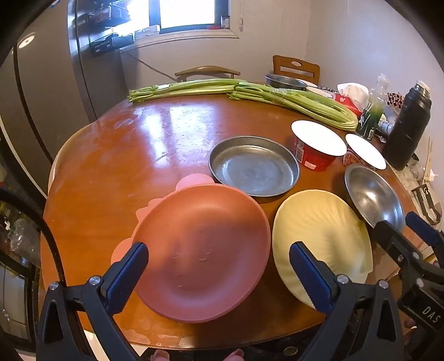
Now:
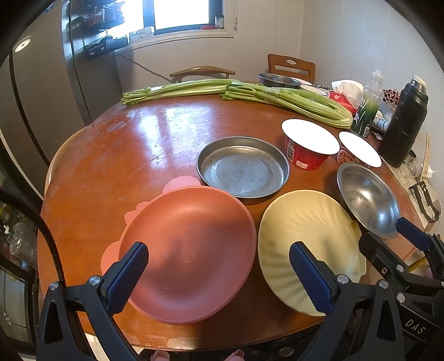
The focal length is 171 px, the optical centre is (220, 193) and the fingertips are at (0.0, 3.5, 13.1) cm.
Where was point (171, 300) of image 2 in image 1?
[184, 299]
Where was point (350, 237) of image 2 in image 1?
[357, 237]
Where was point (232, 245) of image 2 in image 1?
[246, 242]
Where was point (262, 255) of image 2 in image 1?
[276, 252]
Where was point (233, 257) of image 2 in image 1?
[248, 254]
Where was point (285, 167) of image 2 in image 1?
[295, 167]
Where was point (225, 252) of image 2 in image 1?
[239, 250]
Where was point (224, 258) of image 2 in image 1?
[238, 255]
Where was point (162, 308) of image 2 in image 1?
[176, 306]
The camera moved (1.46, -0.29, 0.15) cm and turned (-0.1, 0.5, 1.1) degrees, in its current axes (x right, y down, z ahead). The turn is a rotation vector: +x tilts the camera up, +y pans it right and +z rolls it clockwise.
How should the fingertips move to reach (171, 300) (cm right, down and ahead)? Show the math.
Match in image 1: (184, 299)
Lens distortion: too large to triangulate
Depth by eye ≈ 13.6 cm
Right of the camera ≈ -4.8 cm
Down from the camera ≈ 10.3 cm
From the fingertips = (right, down, depth) - fingertips = (-4.8, 10.3, 13.6) - (0.0, 3.5, 13.1) = (-4.8, 6.8, 0.5) cm
Between the fingers? no
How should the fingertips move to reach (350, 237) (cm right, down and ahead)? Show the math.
Match in image 1: (357, 237)
Lens distortion: too large to triangulate
Depth by eye ≈ 16.9 cm
Right of the camera ≈ 16.9 cm
Down from the camera ≈ 5.7 cm
From the fingertips = (right, down, depth) - fingertips = (16.9, 5.7, 16.9) - (0.0, 3.5, 13.1) = (16.9, 2.2, 3.8) cm
Between the fingers? no
